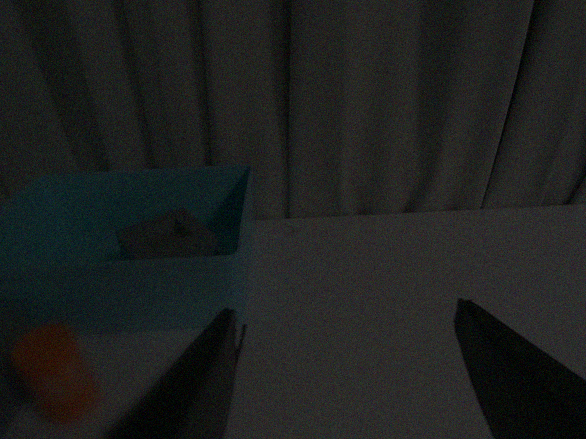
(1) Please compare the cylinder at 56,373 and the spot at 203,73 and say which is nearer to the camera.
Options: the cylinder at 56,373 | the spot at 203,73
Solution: the cylinder at 56,373
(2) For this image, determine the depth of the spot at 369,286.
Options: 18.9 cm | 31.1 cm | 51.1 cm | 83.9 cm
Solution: 51.1 cm
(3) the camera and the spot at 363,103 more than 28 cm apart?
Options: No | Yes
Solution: Yes
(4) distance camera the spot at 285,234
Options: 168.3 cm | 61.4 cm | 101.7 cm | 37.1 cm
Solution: 61.4 cm
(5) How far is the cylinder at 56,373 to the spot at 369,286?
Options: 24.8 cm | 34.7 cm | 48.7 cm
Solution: 34.7 cm
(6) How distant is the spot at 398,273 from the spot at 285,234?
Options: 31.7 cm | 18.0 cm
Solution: 18.0 cm
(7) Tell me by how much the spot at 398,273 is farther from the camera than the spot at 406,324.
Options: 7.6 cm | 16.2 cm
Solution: 7.6 cm
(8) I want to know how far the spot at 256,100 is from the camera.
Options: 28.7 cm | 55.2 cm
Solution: 55.2 cm
